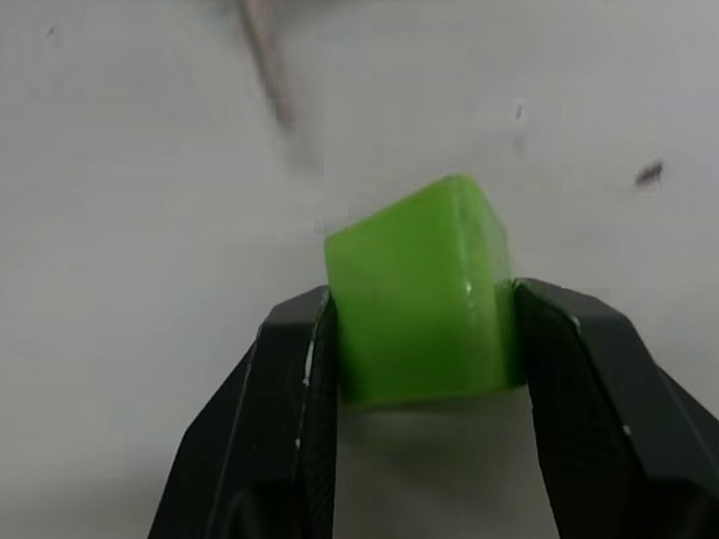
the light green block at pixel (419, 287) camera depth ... 83 millimeters
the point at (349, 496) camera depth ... 90 millimeters
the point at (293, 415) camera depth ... 64 millimeters
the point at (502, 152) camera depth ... 111 millimeters
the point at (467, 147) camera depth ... 111 millimeters
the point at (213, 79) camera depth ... 115 millimeters
